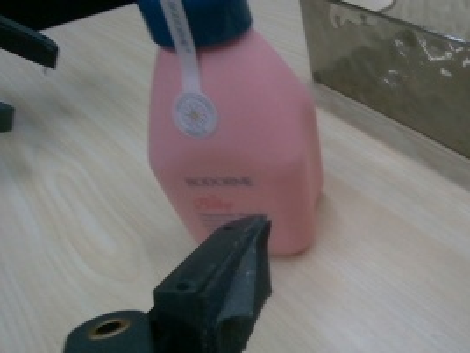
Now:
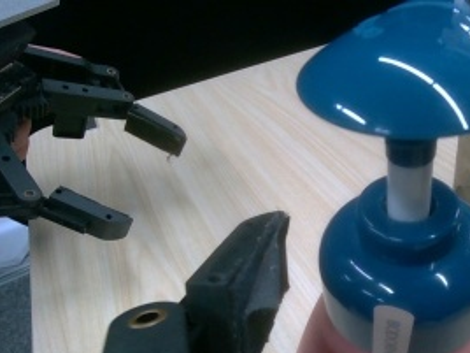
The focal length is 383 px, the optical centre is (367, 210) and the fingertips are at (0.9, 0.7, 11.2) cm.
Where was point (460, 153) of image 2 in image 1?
[308, 39]
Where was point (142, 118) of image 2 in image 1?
[7, 28]
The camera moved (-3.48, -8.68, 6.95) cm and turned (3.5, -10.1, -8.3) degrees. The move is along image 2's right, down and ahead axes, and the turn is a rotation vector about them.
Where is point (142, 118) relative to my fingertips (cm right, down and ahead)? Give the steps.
In image 1: (7, 28)
Lens distortion: small
Without the rotation = (7, 28) rotated by (-3.5, 10.1, 8.3) degrees = (147, 38)
Parallax in y = 38 - 118 = -80 px
Pixels from centre = 38 - 210 = -172 px
Depth = (focal length · move down - pixels from centre · move ahead) / parallax = (383 · (-8.68) - (-172) · 6.95) / (-80) = (-3324.44 - (-1195.4)) / (-80) = -2129.04 / (-80) = 26.6 cm
Right of the camera = (x - centre x) · depth / focal length = (142 - 367) · 26.6 / 383 = -15.6 cm
Down from the camera = (y - centre y) · depth / focal length = (118 - 210) · 26.6 / 383 = -6.4 cm
From the fingertips = (right, down, depth) - fingertips = (-15.6, -6.4, 26.6) - (0.9, 0.7, 11.2) = (-16.5, -7.1, 15.4) cm
Would closing now pinch that exact spot? no
